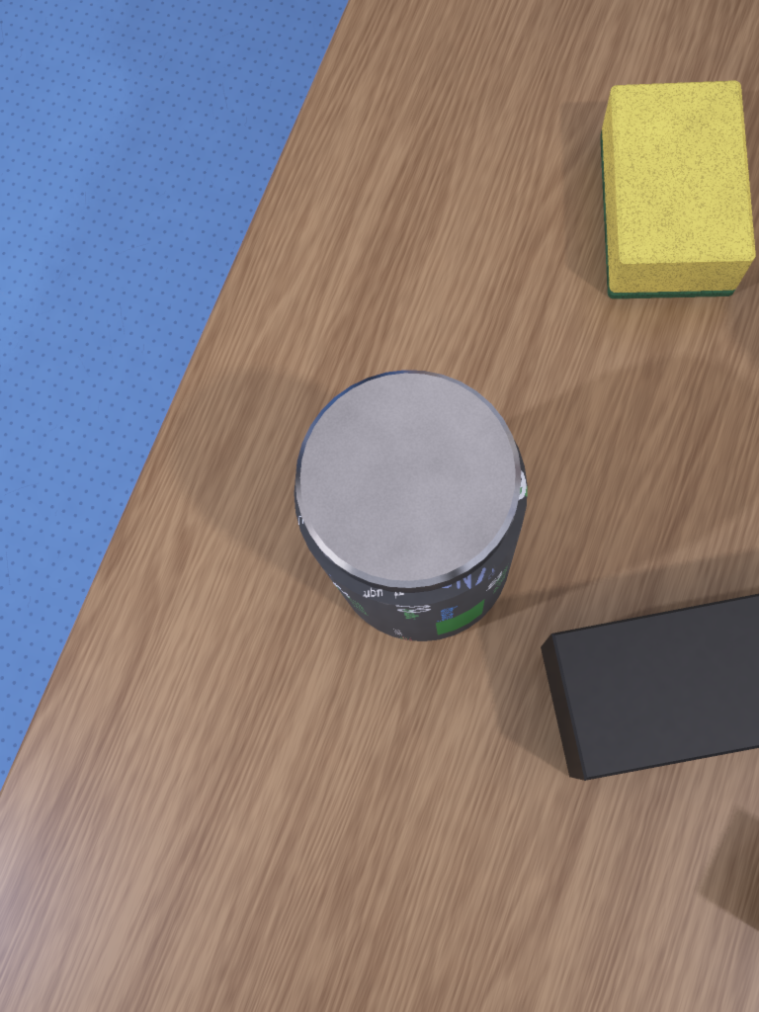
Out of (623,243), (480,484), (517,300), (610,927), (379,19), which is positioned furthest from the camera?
(379,19)

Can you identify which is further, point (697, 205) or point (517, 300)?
point (517, 300)

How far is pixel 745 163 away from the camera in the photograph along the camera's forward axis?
463 mm

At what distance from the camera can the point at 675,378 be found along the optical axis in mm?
482

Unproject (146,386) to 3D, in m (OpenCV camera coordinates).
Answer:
(-0.336, -0.172, 1.438)

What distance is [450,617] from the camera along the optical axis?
389 mm

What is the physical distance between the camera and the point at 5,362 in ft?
4.804

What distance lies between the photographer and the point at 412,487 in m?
0.332

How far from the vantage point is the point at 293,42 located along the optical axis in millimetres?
1558

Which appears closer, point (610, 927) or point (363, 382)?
point (363, 382)

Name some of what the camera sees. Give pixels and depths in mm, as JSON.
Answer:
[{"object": "jar", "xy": [412, 501], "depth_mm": 331}]

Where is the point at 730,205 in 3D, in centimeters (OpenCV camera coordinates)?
(16.1, -13.8, 45.8)

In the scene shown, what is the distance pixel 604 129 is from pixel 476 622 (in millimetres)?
255

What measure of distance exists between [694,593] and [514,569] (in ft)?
0.270

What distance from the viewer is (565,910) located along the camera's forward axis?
429 mm

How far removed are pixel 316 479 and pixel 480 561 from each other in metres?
0.061

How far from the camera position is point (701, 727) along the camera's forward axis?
1.272 ft

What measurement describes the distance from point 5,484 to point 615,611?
45.57 inches
